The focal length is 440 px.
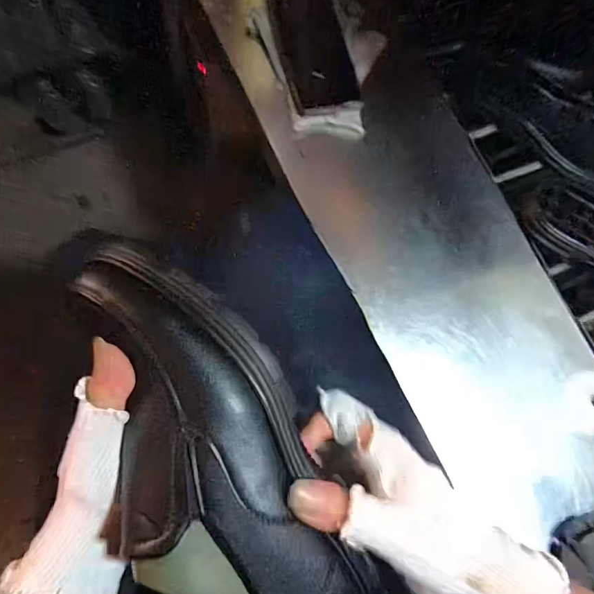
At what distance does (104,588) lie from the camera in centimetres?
26.1

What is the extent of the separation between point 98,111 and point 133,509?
27.8 centimetres

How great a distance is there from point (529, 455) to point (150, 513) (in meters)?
0.40

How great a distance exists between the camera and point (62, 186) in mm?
315

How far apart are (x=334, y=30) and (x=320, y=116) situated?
0.12 meters

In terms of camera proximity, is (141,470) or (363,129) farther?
(363,129)

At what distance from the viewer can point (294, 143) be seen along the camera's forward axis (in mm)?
503

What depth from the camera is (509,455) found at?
18.11 inches

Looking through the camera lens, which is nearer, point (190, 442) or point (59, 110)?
point (190, 442)

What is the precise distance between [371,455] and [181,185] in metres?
0.27

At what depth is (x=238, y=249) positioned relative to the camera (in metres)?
0.40

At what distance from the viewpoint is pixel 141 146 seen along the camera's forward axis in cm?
35.7

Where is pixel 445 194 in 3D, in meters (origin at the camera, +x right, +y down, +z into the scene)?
(0.165, -0.114, 0.506)

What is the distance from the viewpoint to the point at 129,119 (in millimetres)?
346

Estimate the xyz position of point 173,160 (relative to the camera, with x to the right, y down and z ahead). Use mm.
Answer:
(-108, -119, 382)

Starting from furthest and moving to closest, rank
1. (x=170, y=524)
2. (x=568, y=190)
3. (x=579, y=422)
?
(x=568, y=190)
(x=579, y=422)
(x=170, y=524)

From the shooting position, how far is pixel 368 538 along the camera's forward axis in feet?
0.78

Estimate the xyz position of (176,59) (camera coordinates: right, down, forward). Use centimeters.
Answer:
(-10.1, -19.6, 36.8)

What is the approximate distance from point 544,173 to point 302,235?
34.0 cm

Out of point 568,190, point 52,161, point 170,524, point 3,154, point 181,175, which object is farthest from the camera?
point 568,190

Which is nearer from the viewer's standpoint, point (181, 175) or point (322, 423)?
point (322, 423)

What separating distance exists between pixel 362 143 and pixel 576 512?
17.35 inches

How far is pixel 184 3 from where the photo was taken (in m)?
0.36
